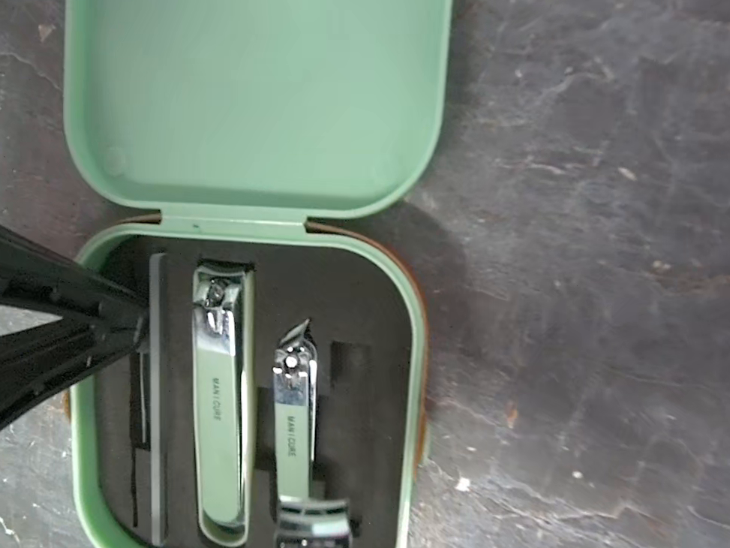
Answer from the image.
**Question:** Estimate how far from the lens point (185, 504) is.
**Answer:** about 0.156 m

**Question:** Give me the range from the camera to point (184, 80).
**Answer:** about 0.154 m

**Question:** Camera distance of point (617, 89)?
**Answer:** about 0.142 m

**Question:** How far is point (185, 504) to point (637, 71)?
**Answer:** about 0.175 m

